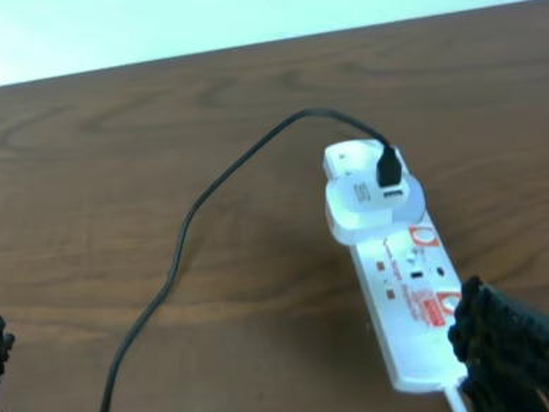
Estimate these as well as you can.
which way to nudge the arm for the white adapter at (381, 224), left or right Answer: Confirmed: right.
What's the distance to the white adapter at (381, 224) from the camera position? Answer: Depth: 32.6 centimeters.
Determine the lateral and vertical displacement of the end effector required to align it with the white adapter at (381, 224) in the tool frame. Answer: The gripper should go 12.1 centimeters to the right and 9.9 centimeters down.
